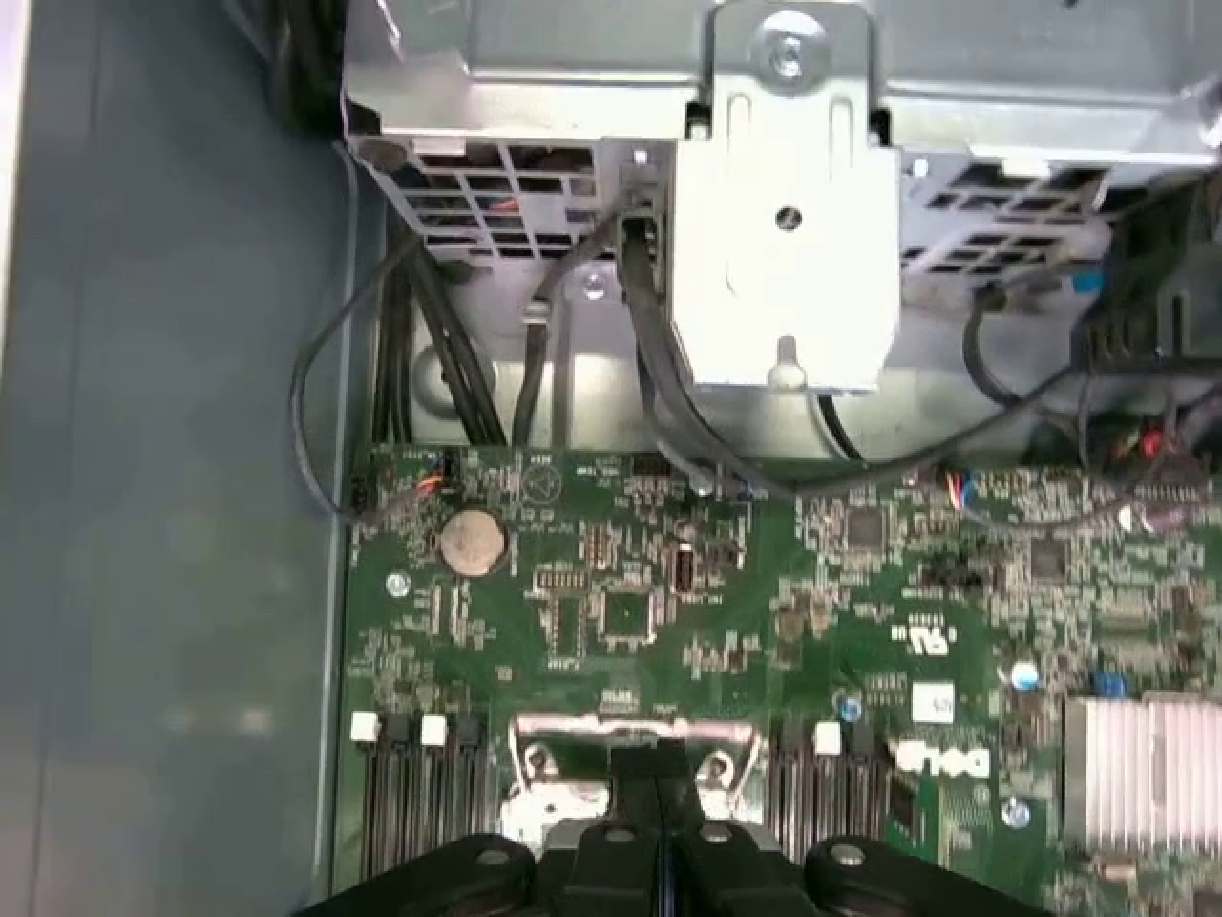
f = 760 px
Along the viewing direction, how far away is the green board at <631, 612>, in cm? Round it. 24cm
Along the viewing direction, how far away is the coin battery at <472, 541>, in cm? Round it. 23cm
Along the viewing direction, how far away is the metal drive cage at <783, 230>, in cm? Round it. 16cm
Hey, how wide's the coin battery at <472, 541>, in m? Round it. 0.02m
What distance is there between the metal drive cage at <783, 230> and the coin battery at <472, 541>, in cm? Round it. 13cm
